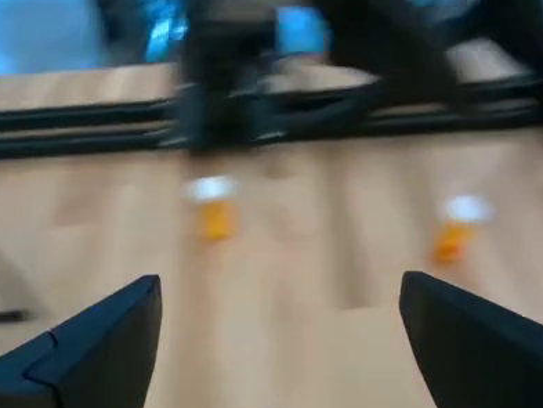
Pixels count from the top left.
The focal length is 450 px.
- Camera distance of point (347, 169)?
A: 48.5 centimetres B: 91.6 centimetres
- A
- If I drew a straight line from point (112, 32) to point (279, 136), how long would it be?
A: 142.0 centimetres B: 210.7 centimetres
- B
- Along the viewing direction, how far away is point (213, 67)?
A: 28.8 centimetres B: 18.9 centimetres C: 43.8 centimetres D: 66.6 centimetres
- C
